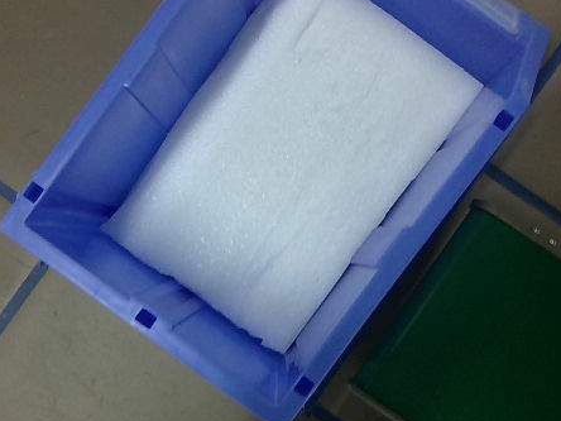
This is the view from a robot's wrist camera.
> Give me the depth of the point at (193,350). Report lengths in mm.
Approximately 323 mm.
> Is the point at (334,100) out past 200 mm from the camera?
yes
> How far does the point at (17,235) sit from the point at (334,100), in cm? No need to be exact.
It's about 24 cm.
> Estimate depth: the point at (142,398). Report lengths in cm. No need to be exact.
Close to 46 cm.
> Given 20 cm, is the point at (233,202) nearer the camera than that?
no
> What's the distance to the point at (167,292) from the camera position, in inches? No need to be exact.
The camera is 15 in from the point at (167,292).
